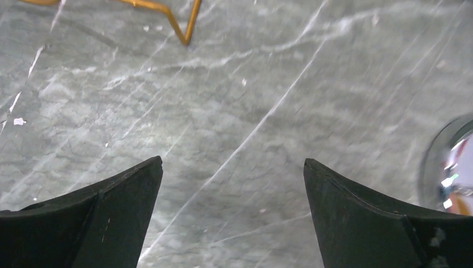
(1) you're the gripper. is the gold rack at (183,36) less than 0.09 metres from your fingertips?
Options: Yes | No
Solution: No
